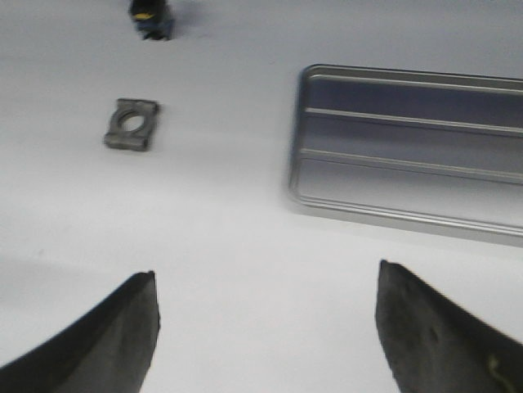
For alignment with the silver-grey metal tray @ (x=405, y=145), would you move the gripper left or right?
right
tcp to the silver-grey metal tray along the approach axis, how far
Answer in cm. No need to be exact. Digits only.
24
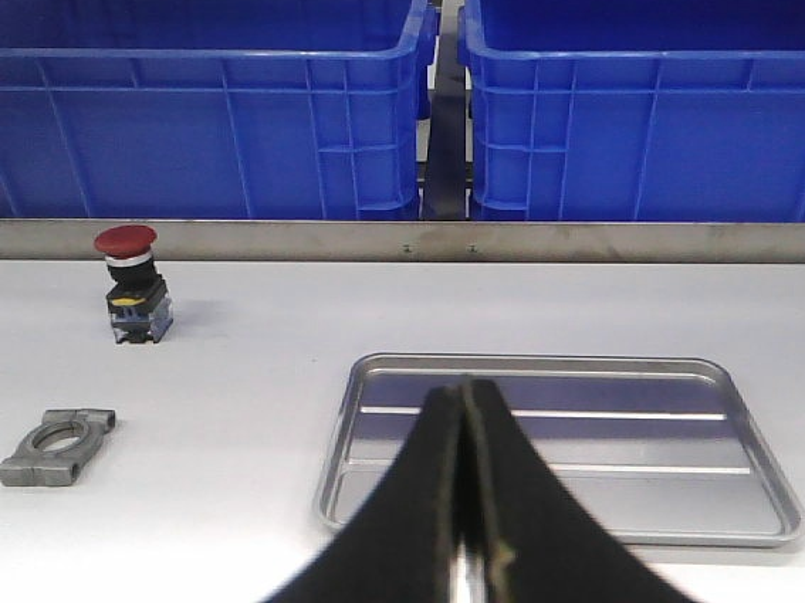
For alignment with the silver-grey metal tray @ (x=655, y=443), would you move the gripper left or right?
right
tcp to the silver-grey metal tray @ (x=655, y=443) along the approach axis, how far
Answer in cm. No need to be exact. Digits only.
23
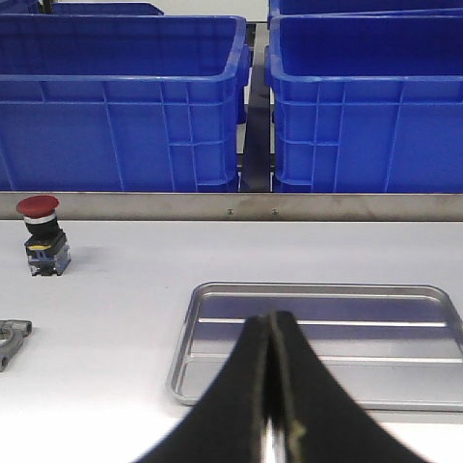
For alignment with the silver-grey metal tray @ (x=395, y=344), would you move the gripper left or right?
right
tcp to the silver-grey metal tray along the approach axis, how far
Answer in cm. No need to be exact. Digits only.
23
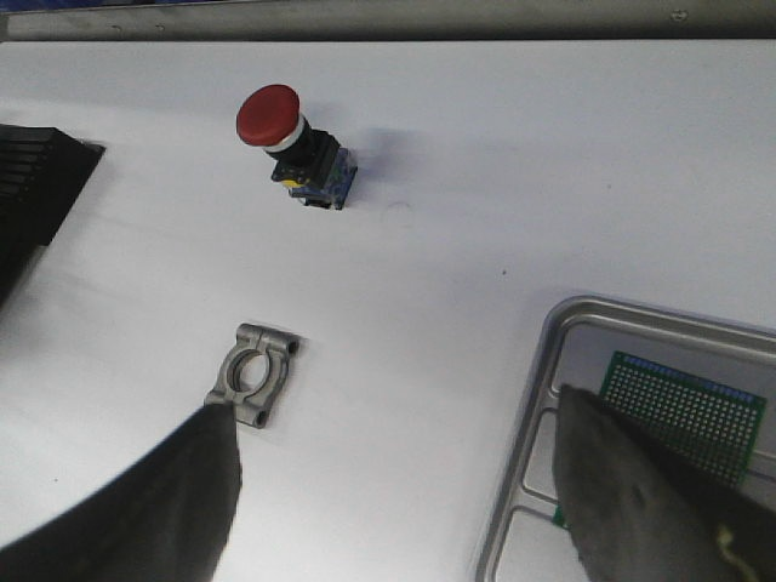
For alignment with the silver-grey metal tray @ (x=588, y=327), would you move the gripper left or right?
right
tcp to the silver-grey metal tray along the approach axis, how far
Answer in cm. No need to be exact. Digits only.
16
